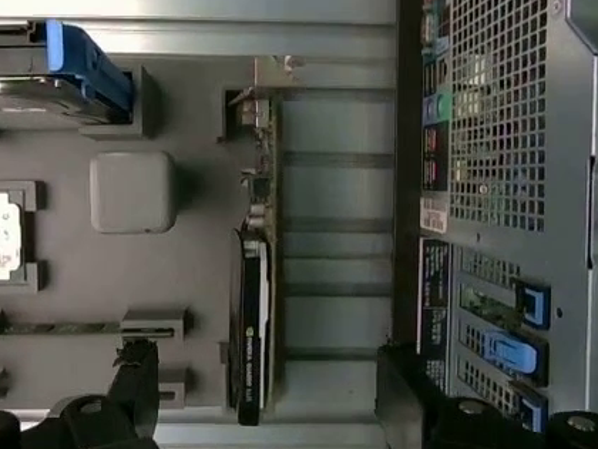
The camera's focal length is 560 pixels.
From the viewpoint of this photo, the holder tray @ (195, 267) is 0.335 meters away.
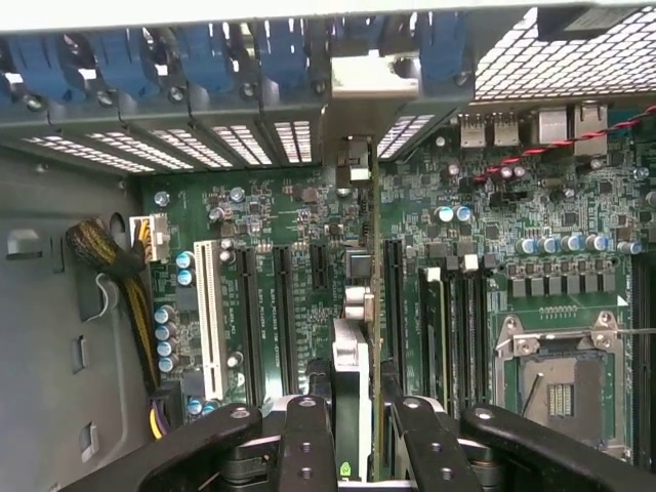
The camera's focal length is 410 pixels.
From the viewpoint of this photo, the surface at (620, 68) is 0.157 meters away.
